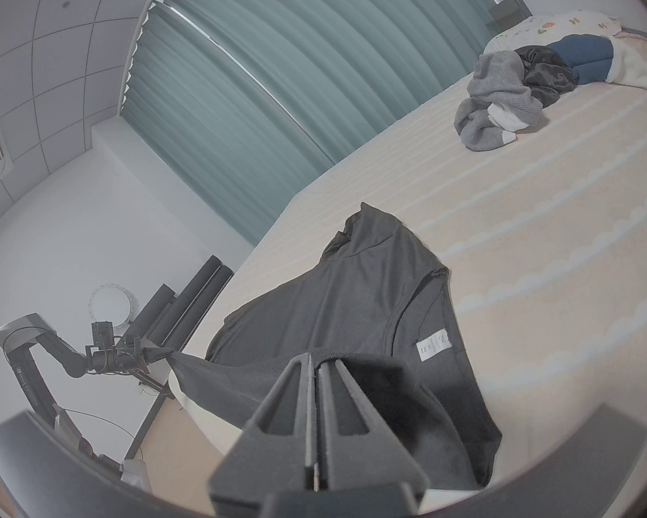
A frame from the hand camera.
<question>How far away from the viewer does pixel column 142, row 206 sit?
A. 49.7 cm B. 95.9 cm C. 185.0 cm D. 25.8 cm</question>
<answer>C. 185.0 cm</answer>
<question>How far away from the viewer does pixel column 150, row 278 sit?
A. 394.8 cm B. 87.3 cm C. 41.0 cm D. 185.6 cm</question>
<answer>D. 185.6 cm</answer>
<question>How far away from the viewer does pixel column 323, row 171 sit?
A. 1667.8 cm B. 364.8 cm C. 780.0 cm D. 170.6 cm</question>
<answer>D. 170.6 cm</answer>
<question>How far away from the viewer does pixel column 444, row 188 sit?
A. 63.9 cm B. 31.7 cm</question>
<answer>B. 31.7 cm</answer>
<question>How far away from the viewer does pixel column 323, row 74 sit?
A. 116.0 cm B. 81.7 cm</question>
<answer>A. 116.0 cm</answer>
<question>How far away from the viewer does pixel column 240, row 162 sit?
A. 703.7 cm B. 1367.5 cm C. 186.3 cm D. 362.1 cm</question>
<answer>C. 186.3 cm</answer>
